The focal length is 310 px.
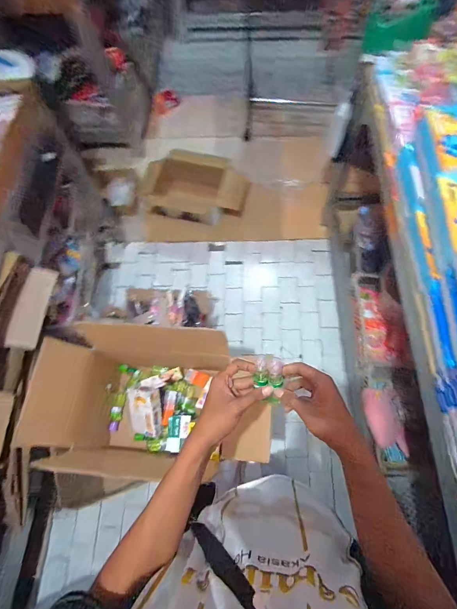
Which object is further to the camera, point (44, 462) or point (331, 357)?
point (331, 357)

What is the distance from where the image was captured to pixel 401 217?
76.9 centimetres

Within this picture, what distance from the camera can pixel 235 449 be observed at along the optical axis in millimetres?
707

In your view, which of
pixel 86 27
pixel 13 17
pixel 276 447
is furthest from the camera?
pixel 86 27

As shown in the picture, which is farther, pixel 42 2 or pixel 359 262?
pixel 42 2

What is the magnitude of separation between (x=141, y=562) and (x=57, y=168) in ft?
4.113

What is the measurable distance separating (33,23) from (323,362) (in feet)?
6.487

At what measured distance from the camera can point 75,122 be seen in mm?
1725

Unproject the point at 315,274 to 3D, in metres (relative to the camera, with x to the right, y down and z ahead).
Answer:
(0.467, -0.151, 1.610)

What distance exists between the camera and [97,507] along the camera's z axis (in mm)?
1230

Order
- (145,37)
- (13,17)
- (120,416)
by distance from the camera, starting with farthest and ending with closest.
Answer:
(145,37) > (13,17) > (120,416)

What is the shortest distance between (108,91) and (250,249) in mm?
1178

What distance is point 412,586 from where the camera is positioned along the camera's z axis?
0.293 meters

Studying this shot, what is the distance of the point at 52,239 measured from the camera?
1.186 metres

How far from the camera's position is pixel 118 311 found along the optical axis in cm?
135.5

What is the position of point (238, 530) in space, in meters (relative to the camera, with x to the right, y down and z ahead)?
(0.016, 0.326, 0.415)

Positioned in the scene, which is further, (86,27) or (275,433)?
(86,27)

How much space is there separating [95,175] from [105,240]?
0.347 metres

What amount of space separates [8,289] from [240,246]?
3.535 ft

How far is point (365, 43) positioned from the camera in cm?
114.6

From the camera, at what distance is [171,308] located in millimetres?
1256

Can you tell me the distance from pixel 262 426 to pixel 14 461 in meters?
0.803

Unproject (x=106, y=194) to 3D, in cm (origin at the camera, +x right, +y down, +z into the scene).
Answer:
(-67.4, -60.4, 184.0)
